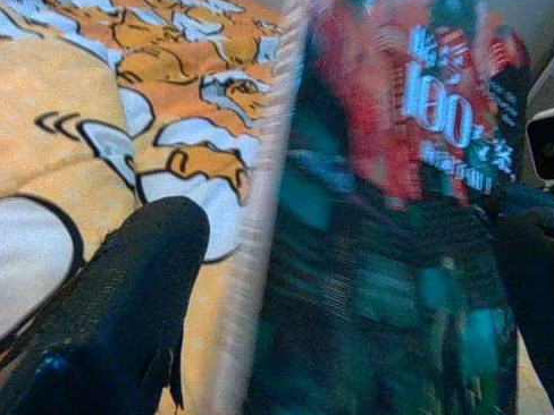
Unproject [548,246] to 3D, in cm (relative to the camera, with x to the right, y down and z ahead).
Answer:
(4.7, 0.7, 7.8)

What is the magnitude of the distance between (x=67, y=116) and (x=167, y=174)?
0.338ft

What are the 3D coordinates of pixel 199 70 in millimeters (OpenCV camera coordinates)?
(-121, -213, 724)

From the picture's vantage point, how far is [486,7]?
0.689 ft

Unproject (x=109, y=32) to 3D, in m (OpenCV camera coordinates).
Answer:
(-0.259, -0.273, 0.728)

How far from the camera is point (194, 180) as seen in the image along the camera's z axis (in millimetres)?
471

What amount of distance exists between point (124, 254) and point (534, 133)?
266mm

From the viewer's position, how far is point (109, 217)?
0.35 meters

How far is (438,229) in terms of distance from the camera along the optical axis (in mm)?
178

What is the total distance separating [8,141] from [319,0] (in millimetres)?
294

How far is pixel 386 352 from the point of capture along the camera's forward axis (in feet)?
0.50

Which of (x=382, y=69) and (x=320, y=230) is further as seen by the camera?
(x=382, y=69)

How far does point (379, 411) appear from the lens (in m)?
0.15

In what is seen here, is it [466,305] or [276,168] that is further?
[466,305]

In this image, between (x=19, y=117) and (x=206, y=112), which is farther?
(x=206, y=112)

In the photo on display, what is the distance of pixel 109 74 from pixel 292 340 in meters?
0.46

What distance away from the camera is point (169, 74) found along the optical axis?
0.67 metres

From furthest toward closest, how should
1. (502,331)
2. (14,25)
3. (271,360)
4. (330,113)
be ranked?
(14,25)
(502,331)
(330,113)
(271,360)

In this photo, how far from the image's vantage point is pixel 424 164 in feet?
0.59

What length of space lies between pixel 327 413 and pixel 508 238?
76mm

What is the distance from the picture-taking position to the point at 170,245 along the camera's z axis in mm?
85

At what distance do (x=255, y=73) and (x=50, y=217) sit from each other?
1.865ft

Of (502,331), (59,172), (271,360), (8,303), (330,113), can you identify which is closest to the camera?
(271,360)
